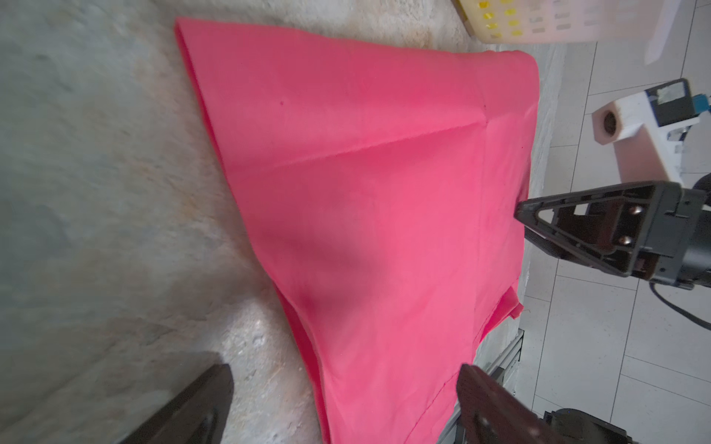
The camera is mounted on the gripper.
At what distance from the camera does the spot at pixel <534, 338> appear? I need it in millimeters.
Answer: around 613 millimeters
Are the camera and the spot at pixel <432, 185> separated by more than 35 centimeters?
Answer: no
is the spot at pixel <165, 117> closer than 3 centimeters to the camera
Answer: no
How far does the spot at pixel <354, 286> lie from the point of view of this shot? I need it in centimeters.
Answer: around 11.8 centimeters
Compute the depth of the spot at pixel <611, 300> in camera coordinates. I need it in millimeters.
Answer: around 524 millimeters
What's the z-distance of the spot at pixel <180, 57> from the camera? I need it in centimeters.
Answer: around 7.3 centimeters
